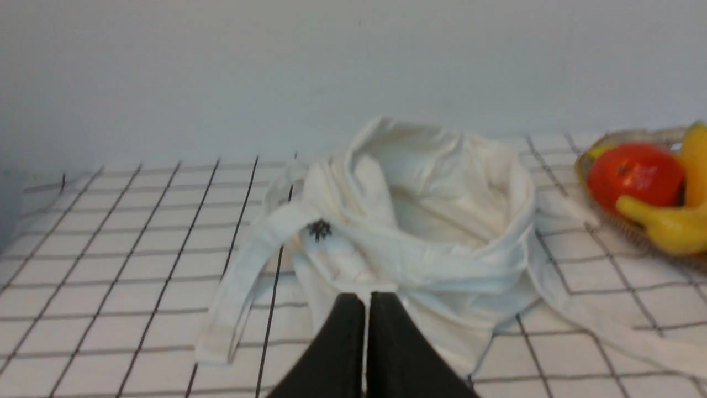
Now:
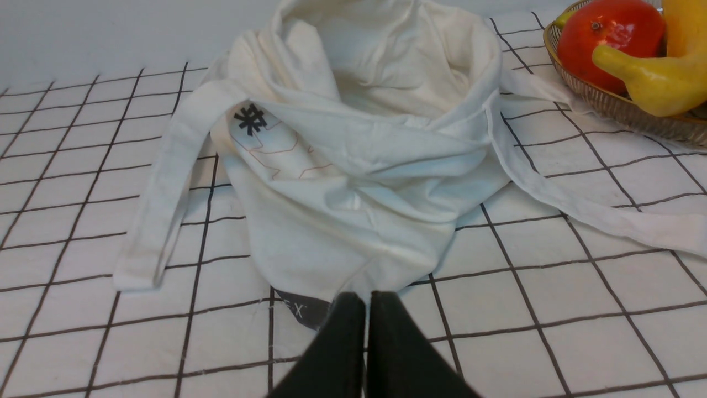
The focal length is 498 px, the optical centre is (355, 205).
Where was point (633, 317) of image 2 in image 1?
out of view
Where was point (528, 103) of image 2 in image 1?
[560, 221]
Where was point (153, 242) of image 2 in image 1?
[227, 322]
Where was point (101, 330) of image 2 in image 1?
[182, 396]
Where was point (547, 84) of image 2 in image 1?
[578, 206]
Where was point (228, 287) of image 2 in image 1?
hidden
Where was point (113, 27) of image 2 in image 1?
[200, 124]
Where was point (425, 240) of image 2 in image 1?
[465, 344]
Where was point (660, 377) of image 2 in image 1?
out of view
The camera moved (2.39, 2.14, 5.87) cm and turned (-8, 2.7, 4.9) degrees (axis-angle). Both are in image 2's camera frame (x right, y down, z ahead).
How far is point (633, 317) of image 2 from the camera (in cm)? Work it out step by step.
Match in image 1: out of view, so can't triangulate
Depth ~ 27.1 cm
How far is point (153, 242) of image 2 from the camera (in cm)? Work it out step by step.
Match in image 1: (227, 322)
Lens distortion: small
Corrected for the turn = (227, 322) rotated by (8, -2.7, -4.9) degrees = (213, 263)
Disparity in x = 213 - 153 = 60 px
Pixels from centre = 213 - 355 = -142 px
Depth = (focal length * move right - pixels from centre * move ahead) / disparity = (498 * 2.39 - (-142) * 5.87) / 60 = (1190.22 - (-833.54)) / 60 = 2023.76 / 60 = 33.7 cm
